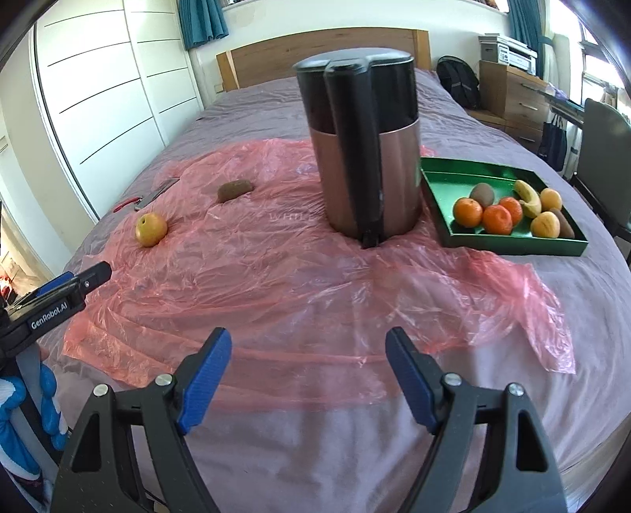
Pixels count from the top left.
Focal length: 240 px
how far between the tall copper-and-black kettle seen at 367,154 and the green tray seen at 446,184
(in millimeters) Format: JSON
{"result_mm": 284}
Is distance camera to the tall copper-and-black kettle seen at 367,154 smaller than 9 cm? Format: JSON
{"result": false}
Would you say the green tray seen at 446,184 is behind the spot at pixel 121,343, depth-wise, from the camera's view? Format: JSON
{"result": true}
